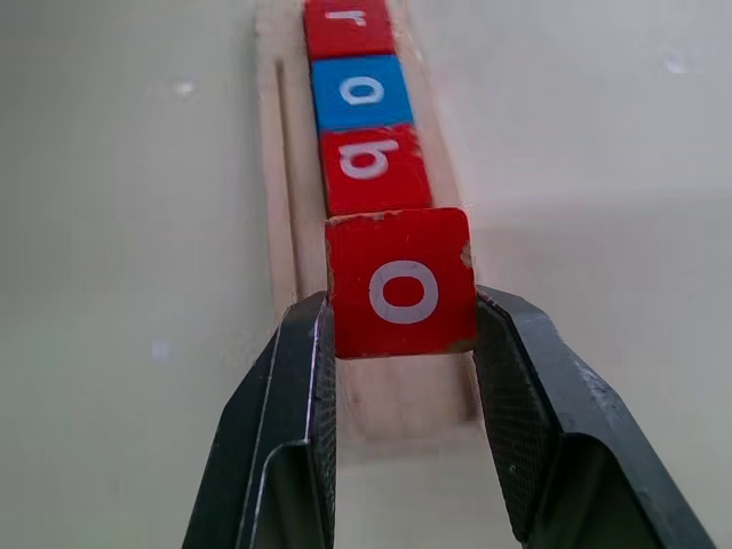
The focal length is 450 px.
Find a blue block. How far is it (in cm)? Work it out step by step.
Pixel: (359, 92)
Edges: (314, 97), (405, 88)
Size in the image = √((405 − 314)² + (97 − 88)²) = 91 px
Actual size ≈ 3.2 cm
Distance from the camera = focal length × actual size / size in the image = 450 × 3.2 / 91 = 15.8 cm
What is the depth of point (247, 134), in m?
0.16
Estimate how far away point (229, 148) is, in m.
0.16
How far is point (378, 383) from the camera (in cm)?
12.3
